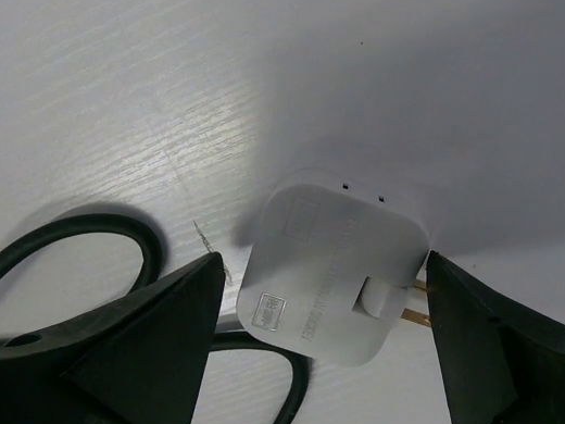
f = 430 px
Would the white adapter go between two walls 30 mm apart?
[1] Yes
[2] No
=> [2] No
